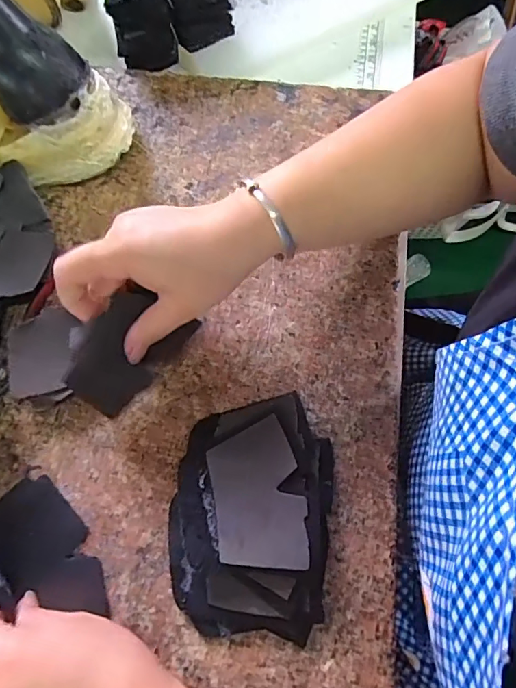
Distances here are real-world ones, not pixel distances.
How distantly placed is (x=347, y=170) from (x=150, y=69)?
10.88 inches

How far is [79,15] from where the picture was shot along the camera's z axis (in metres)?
0.52

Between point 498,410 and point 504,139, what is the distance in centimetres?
18.4

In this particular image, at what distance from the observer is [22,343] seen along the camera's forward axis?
0.34 metres

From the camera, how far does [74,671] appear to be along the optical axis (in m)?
0.22

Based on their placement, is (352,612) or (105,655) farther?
(352,612)

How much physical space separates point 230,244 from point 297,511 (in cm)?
16.6

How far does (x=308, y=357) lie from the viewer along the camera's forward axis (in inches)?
13.72

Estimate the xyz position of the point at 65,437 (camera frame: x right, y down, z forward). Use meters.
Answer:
(-0.129, 0.063, 0.335)

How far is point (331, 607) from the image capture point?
29.4 centimetres

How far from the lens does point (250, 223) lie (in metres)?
0.29

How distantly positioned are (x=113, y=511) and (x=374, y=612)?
0.18m

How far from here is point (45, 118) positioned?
35.5 centimetres

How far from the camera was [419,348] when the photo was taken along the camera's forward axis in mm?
453

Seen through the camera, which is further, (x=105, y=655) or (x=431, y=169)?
(x=431, y=169)

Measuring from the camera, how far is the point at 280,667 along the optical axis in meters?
0.28

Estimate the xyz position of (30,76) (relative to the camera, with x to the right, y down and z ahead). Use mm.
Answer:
(-160, -190, 345)

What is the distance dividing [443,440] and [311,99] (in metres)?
0.35

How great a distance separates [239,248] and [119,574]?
0.21 metres

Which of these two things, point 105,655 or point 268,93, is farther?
point 268,93

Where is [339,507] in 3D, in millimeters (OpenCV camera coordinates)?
(54, 107, 313)

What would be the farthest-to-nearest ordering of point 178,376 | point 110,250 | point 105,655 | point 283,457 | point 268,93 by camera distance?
point 268,93 → point 178,376 → point 283,457 → point 110,250 → point 105,655

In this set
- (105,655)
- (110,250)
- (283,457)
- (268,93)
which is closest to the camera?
(105,655)
